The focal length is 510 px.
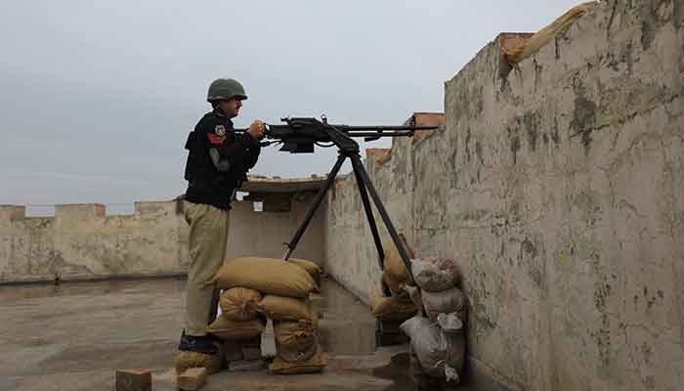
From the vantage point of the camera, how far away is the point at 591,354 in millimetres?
1885

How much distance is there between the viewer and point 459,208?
3281 millimetres

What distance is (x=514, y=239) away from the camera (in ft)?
8.22

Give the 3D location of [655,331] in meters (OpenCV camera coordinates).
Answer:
(0.95, 0.41, 1.55)

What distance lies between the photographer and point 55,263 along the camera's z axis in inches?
508

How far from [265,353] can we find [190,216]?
114 centimetres

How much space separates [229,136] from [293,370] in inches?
63.4

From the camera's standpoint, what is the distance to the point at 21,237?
12.8 metres

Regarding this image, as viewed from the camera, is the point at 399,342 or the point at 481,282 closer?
the point at 481,282

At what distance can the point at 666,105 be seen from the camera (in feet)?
4.92

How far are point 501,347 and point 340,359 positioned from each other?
1455 mm

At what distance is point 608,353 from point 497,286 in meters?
0.90

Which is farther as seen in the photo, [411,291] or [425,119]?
[425,119]

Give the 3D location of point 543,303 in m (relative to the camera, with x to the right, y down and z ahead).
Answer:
(0.87, 0.47, 2.21)

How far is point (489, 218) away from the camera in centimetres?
283

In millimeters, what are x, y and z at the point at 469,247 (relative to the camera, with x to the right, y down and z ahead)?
(771, 316, 3104)

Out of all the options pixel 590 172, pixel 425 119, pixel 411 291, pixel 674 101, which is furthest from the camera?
pixel 425 119

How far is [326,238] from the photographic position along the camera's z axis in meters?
11.9

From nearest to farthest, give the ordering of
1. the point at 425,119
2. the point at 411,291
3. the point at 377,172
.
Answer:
the point at 411,291
the point at 425,119
the point at 377,172

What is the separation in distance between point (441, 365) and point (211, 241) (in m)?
1.67

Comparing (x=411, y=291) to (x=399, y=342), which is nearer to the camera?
(x=411, y=291)

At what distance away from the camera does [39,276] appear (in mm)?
12766

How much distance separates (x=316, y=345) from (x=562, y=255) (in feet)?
6.33
